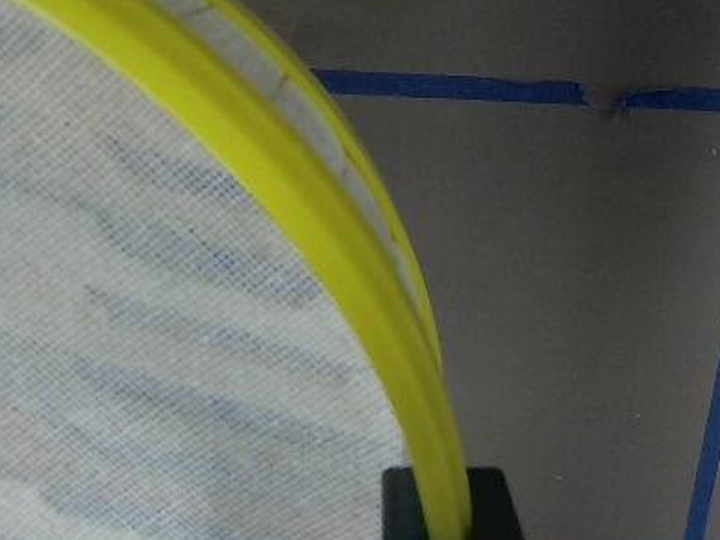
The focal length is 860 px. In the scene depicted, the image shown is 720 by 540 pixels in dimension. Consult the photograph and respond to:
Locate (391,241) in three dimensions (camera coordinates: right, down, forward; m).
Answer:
(0.005, -0.005, 0.138)

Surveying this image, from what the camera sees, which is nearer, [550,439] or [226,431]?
[226,431]

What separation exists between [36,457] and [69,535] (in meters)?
0.02

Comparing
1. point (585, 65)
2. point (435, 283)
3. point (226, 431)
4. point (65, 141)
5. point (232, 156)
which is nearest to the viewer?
point (232, 156)

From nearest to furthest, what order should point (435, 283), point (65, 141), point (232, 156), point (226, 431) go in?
point (232, 156)
point (65, 141)
point (226, 431)
point (435, 283)

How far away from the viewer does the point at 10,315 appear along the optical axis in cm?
16.8

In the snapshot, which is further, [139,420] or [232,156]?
[139,420]

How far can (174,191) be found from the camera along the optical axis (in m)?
0.15

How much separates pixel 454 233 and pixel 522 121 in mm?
58

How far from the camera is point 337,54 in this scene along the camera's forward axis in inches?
13.82

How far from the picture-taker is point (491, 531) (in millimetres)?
136

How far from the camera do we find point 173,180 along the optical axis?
15.3 centimetres

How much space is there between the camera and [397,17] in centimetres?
34.5

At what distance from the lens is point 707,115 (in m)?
0.36

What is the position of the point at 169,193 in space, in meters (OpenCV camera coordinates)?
(-0.034, -0.014, 0.154)

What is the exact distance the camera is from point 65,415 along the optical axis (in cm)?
17.4

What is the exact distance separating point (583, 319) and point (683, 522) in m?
0.13

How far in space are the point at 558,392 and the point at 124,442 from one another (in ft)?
0.90

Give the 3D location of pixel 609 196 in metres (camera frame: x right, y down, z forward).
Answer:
(0.110, -0.032, 0.372)

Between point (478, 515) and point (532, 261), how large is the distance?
0.25 m

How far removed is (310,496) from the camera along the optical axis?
0.17 m

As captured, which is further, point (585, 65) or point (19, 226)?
point (585, 65)

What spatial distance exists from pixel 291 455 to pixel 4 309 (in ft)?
0.20
